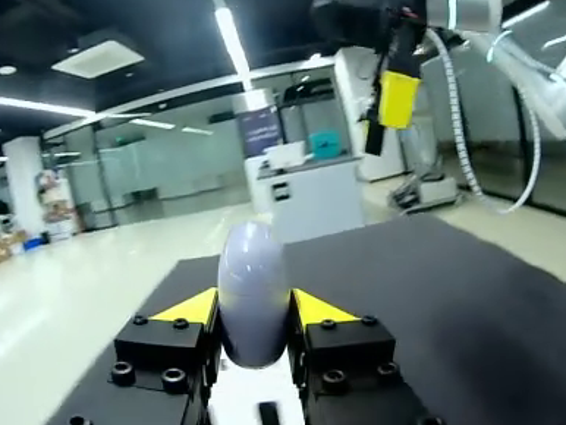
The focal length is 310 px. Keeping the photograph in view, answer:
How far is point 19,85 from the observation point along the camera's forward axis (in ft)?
9.615

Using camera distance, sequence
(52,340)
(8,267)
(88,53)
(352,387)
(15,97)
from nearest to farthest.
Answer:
1. (352,387)
2. (52,340)
3. (88,53)
4. (15,97)
5. (8,267)

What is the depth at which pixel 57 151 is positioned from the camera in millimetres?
4878

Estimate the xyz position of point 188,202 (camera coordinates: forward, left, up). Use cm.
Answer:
(505.7, 159.4, 14.4)

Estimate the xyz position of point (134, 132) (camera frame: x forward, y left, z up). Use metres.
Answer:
(4.886, 2.634, 1.372)

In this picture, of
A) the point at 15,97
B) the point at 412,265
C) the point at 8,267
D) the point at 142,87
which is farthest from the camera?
the point at 142,87

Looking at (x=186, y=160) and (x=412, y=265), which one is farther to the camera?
(x=186, y=160)

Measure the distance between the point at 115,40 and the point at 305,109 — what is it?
3166 mm

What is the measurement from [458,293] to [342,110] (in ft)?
15.954

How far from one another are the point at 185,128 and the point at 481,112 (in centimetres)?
442.7

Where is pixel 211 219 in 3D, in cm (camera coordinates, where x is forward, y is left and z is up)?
(434.7, 101.4, -10.3)

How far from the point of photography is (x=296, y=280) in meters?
0.560

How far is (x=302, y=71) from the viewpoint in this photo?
189.28 inches

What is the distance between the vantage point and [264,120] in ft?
13.272

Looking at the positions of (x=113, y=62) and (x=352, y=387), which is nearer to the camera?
(x=352, y=387)

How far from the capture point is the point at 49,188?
15.205 ft

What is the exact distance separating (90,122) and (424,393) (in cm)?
611.1

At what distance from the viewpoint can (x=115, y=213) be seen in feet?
16.548

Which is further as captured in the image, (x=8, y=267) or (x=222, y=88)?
(x=222, y=88)

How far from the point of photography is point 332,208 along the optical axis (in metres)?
2.671

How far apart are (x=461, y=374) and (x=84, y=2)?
346.6 cm

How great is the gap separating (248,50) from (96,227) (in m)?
4.248

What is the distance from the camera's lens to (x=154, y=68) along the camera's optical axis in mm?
4074
